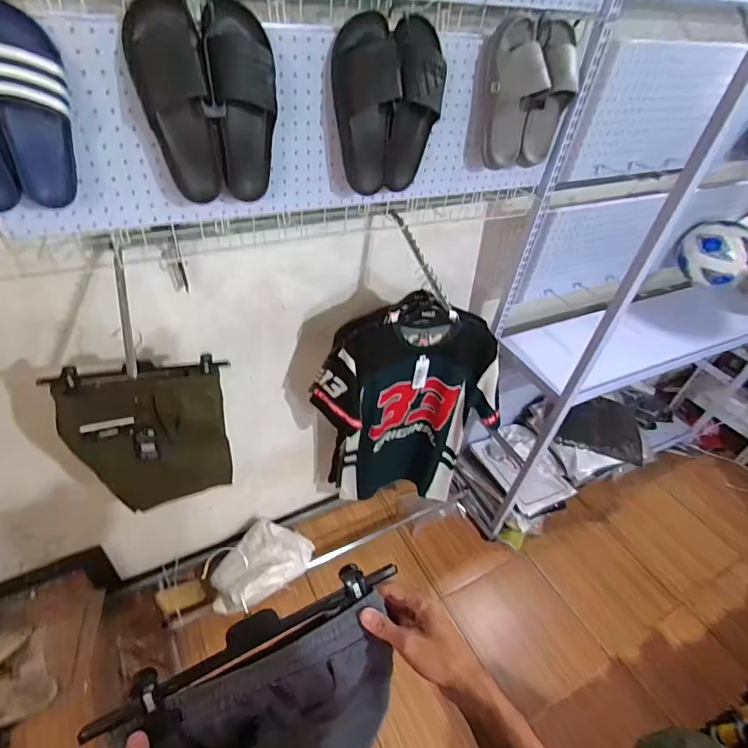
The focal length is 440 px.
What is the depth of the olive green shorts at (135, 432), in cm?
101.4
